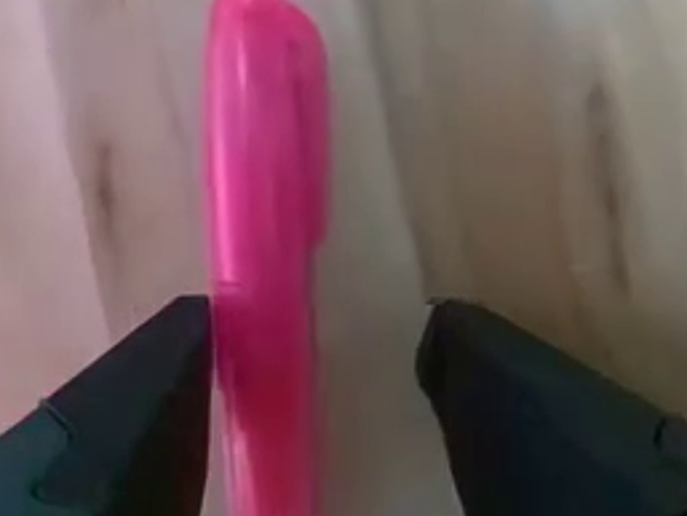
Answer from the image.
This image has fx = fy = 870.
> Judging from the image, how far is the point at (252, 65) from the point at (407, 434)? Answer in cm.
approx. 4.3 cm
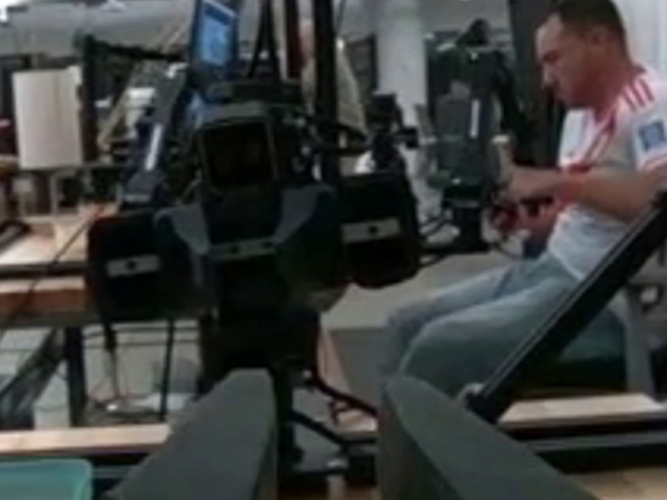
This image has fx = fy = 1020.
> Judging from the image, how far is the point at (42, 73) from the point at (284, 177)? Answer in cm.
approx. 237.3 cm
